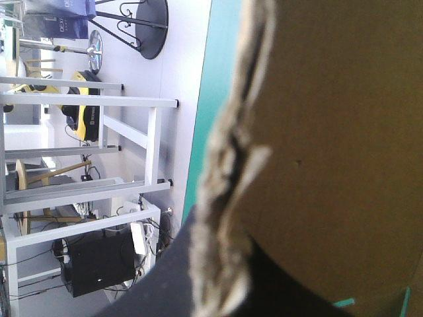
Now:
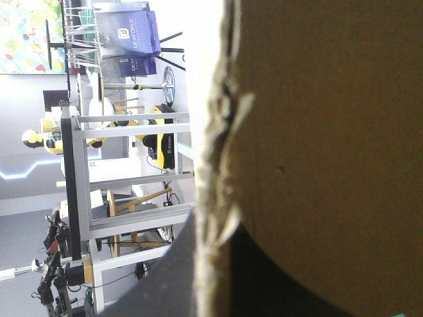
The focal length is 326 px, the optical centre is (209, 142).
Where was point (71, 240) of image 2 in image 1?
out of view
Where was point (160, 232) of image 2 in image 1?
[75, 206]
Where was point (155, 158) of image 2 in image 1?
[75, 129]
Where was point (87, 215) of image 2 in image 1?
[2, 188]
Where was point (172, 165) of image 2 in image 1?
[95, 137]
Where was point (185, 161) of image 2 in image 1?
[110, 134]
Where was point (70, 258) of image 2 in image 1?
out of view
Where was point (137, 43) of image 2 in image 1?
[69, 2]
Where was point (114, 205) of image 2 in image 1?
[25, 176]
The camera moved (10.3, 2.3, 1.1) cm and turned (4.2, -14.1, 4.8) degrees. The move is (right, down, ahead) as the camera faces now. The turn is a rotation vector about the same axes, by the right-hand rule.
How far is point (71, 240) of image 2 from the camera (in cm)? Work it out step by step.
Match in image 1: out of view, so can't triangulate
Depth by eye ≈ 187.3 cm
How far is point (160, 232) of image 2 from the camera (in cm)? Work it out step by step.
Match in image 1: (75, 206)
Lens distortion: small
With the camera's turn undone = (75, 206) rotated by (-4.2, 14.1, -4.8) degrees = (167, 234)
Shift in x = 167 - 160 = 7 px, too small to triangulate
Depth by eye ≈ 410.4 cm
